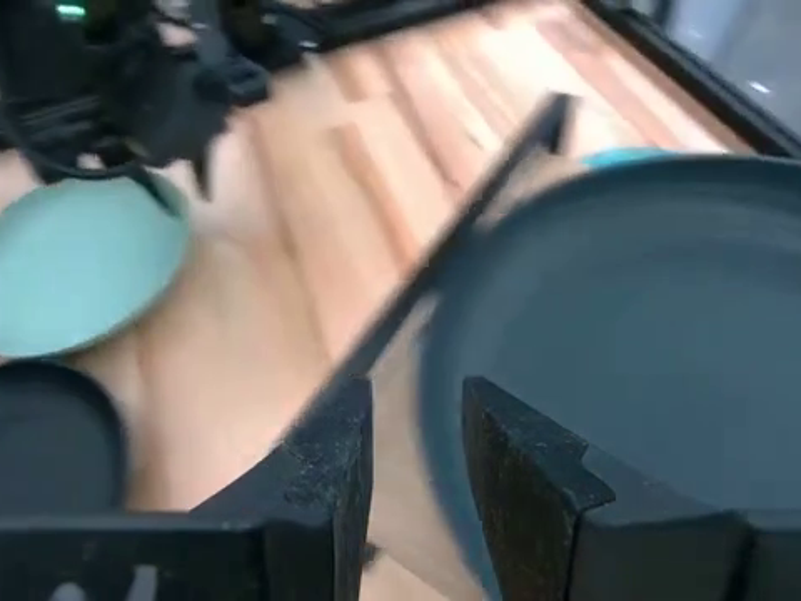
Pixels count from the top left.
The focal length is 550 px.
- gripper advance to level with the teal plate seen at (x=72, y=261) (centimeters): 34.2
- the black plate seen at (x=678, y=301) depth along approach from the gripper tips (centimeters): 8.4
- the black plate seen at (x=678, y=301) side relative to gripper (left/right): right
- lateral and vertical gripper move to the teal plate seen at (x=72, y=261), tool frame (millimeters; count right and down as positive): -265, 70
